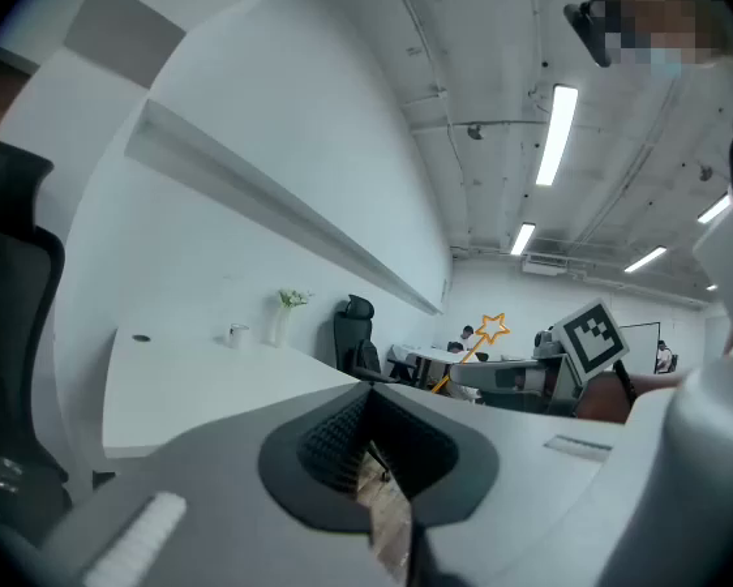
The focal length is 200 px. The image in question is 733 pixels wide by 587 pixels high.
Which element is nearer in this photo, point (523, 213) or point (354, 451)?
point (354, 451)

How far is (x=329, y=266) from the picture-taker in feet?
4.349

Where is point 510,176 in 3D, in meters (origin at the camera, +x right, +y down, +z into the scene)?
(2.114, -1.700, 2.223)

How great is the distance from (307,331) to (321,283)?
329 millimetres

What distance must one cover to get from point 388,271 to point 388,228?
0.422 meters

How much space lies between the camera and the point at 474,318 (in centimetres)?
465.0

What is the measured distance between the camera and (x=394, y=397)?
91mm

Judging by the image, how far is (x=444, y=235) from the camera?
3780mm

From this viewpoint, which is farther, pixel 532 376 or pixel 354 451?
pixel 532 376

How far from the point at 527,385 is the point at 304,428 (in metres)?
0.220

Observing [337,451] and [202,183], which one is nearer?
[337,451]

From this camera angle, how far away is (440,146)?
1.962 m

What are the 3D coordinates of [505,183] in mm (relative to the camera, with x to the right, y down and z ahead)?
(2119, -1669, 2373)

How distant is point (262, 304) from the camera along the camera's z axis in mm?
938

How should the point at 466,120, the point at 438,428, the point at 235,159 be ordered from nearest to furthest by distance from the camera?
the point at 438,428, the point at 235,159, the point at 466,120

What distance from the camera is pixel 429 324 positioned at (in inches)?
164.06

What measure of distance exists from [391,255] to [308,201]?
102.4 cm

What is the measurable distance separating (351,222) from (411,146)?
151.9 centimetres

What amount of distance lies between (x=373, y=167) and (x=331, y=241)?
653 mm

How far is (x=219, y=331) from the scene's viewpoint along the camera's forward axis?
75.9 centimetres

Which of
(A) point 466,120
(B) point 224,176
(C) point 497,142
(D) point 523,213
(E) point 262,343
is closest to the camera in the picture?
(B) point 224,176

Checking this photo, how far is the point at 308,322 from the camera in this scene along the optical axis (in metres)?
1.231

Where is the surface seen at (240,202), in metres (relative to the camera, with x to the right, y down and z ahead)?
(-0.568, -0.404, 0.749)
